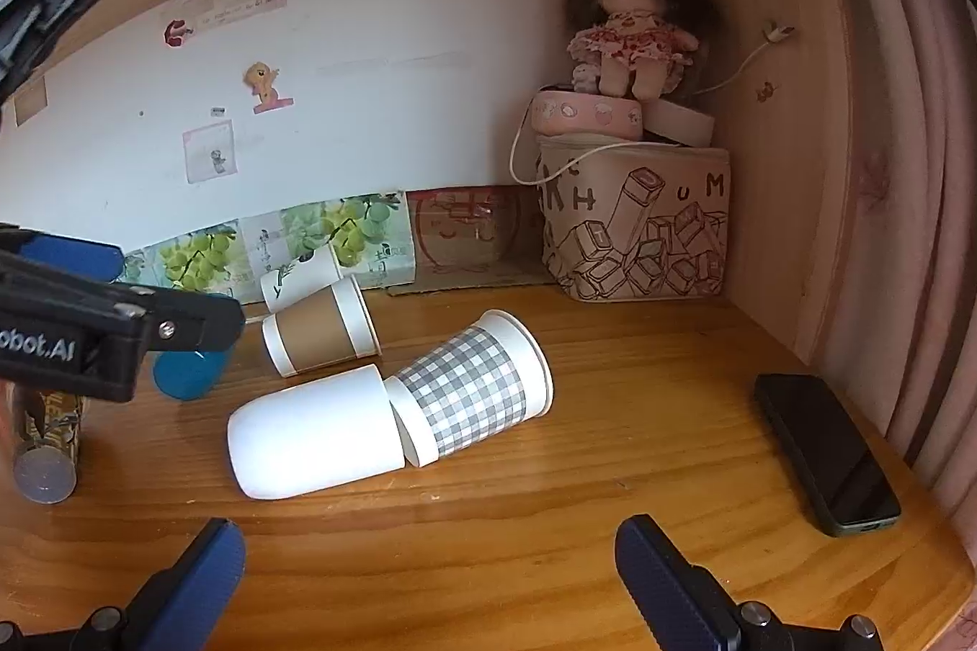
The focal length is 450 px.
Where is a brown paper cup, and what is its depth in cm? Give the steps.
Pixel: (323, 329)
Endpoints: (305, 297), (330, 363)
Size in pixels = √((330 − 305)² + (363 − 297)²) = 71 px
Physical size ≈ 5.6 cm
Distance = focal length × physical size ÷ size in pixels = 450 × 5.6 ÷ 71 = 35.5 cm
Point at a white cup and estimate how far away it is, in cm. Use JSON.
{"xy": [323, 433], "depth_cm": 22.1}
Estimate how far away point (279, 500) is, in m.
0.244
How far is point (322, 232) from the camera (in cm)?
51.2
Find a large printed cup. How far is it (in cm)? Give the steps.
Pixel: (487, 381)
Endpoints: (395, 414), (541, 351)
Size in pixels = √((541 − 395)² + (414 − 351)²) = 159 px
Physical size ≈ 8.7 cm
Distance = focal length × physical size ÷ size in pixels = 450 × 8.7 ÷ 159 = 24.6 cm
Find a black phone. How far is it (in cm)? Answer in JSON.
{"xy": [799, 414], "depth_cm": 23.0}
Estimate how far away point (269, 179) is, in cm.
47.0
